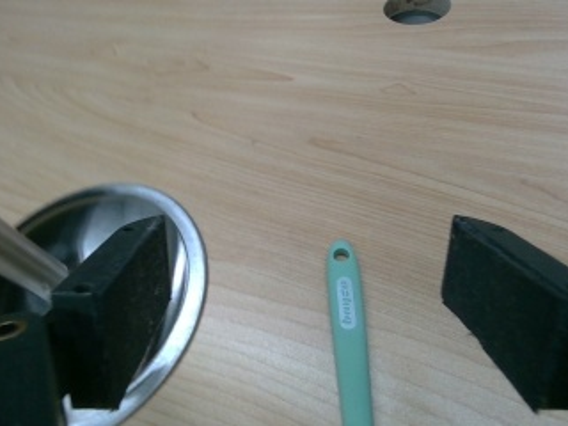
In this image, the spot at pixel (315, 61) is behind the spot at pixel (362, 339) by roughly 0.122 meters.
The distance separating the spot at pixel (169, 87) and the spot at pixel (272, 78) is roughly 0.082 meters.
Depth-wise, the spot at pixel (272, 78) exceeds the spot at pixel (391, 258) by 0.093 meters.
The spot at pixel (66, 236) lies at roughly 0.225 meters from the camera.
The spot at pixel (169, 87) is at a depth of 0.296 meters.
In this image, the depth of the spot at pixel (393, 309) is roughly 0.174 meters.
